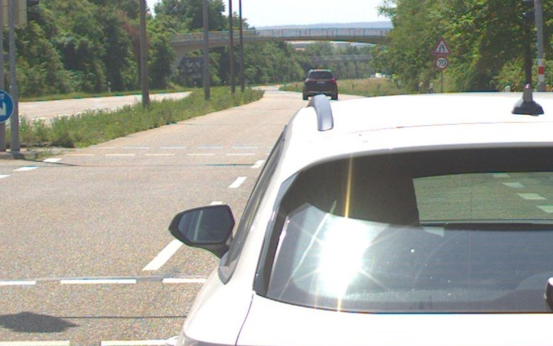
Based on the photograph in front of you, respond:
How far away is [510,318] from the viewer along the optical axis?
4.38 meters

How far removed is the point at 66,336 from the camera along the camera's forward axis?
13.1m

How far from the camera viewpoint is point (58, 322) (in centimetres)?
1377

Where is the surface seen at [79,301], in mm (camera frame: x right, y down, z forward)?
(-1293, 830, 14863)

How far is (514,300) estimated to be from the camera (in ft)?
14.1

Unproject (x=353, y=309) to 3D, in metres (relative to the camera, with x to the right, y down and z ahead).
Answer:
(0.15, 0.27, 4.47)

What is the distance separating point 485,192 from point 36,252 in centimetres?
1429

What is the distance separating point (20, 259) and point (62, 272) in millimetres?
1223

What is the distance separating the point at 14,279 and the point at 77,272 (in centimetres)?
70

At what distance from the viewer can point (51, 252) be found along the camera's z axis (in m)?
18.8

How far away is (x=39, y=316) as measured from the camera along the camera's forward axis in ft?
45.8

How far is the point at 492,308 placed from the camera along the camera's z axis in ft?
14.5

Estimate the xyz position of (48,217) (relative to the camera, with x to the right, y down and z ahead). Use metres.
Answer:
(-2.32, 0.45, 23.02)

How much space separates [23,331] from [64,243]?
255 inches

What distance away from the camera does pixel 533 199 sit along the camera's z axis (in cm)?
472

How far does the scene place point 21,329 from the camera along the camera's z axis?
13.3 meters
